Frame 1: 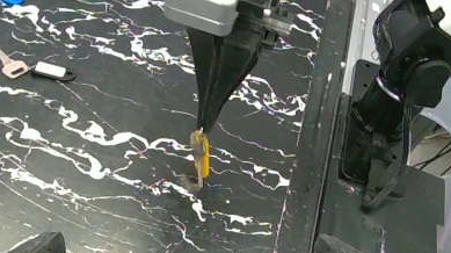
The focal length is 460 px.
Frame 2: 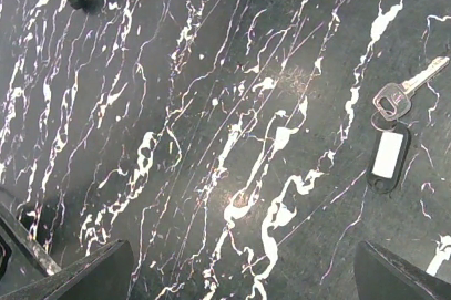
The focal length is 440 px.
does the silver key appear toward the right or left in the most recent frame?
right

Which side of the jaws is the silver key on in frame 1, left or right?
left

